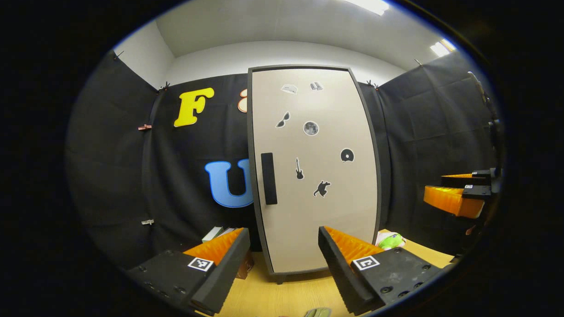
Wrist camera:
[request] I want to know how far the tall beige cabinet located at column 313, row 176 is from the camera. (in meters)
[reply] Somewhere near 0.40 m.
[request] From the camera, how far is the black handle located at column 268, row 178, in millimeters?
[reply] Maybe 371 mm.
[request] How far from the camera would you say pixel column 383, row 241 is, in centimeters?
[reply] Close to 47 cm.
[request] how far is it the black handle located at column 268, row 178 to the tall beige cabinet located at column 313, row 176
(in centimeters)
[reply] 12 cm
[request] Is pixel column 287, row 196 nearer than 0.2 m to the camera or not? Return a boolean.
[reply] False
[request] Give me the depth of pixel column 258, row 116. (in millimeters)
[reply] It's 422 mm away.
